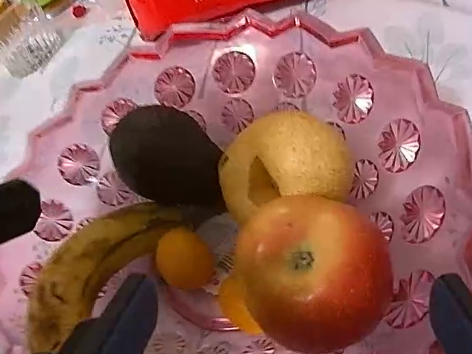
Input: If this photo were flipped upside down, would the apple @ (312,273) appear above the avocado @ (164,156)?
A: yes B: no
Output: A
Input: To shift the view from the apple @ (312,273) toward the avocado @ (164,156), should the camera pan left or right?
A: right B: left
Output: B
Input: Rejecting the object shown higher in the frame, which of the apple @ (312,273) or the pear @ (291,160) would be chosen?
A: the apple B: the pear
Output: A
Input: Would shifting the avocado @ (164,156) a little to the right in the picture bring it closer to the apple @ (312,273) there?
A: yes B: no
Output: A
